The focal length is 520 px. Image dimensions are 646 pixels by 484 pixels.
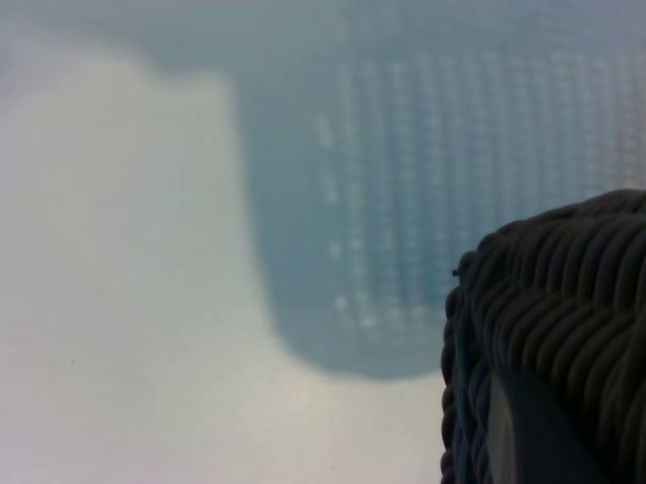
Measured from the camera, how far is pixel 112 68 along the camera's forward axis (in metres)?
0.184

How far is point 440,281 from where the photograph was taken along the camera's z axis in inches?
8.97

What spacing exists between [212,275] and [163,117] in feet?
0.208

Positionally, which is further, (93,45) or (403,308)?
(403,308)

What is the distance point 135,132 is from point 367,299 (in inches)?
4.48

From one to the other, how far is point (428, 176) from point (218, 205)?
0.283ft

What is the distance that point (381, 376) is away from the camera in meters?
0.233

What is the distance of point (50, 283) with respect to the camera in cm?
19.6

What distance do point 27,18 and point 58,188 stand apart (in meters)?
0.057

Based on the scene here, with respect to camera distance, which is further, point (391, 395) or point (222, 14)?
point (391, 395)

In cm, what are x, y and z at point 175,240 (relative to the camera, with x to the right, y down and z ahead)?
(-6.0, 0.5, 20.2)

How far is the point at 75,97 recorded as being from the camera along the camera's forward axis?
0.603ft

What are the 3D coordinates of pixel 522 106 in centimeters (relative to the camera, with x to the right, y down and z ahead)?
(8.0, -5.1, 21.8)

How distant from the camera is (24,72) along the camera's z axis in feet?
0.588

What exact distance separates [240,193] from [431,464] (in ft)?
0.512

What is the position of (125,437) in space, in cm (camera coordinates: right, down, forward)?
(-8.3, 8.5, 21.4)

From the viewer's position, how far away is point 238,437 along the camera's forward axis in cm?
22.5

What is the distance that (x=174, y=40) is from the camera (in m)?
0.187

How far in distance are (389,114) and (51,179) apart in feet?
0.420

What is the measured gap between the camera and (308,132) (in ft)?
0.668
